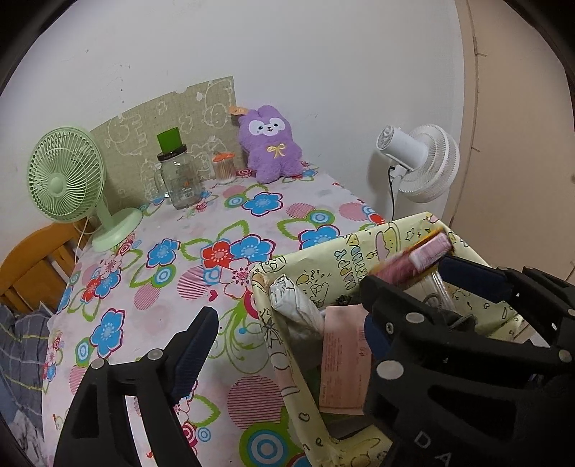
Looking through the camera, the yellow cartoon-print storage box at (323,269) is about 190 millimetres away.
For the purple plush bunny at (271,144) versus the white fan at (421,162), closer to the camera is the purple plush bunny.
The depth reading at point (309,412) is 95 millimetres.
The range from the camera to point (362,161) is 741 millimetres.
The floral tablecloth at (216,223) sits 408 millimetres from the camera.
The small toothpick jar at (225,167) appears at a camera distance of 515 millimetres.
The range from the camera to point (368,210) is 387 millimetres.
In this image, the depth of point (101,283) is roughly 317 millimetres.
